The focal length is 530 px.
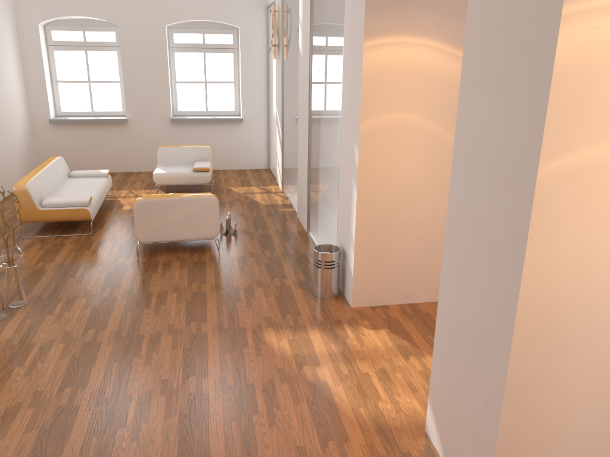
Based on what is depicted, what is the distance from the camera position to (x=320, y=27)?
5.52 meters

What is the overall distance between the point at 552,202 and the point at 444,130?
244 centimetres

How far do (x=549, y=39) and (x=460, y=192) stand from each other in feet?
2.85

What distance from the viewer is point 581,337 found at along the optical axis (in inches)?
88.5

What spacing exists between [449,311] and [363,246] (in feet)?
5.95

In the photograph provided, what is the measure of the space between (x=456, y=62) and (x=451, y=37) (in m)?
0.20

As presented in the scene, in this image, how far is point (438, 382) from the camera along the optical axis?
2926 mm

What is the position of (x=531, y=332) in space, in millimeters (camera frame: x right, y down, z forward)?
(938, 431, 2191)

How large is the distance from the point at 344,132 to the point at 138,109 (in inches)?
245

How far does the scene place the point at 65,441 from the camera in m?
3.02

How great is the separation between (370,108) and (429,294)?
5.84 feet

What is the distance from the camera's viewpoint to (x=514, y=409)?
2302mm

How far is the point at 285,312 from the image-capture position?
15.0 ft

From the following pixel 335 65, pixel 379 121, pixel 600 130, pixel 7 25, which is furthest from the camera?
pixel 7 25

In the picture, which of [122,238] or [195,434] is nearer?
[195,434]

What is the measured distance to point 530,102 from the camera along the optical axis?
6.54 ft

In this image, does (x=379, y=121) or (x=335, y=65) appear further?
(x=335, y=65)

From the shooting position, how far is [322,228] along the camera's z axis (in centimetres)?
584

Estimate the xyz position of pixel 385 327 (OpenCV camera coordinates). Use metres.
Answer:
(0.67, 0.82, 4.35)

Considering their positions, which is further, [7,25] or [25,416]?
[7,25]

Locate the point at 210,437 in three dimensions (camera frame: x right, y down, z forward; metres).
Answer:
(-0.55, 1.21, 3.07)

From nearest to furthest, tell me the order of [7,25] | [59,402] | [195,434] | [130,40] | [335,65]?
[195,434], [59,402], [335,65], [7,25], [130,40]

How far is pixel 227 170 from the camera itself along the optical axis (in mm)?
10275
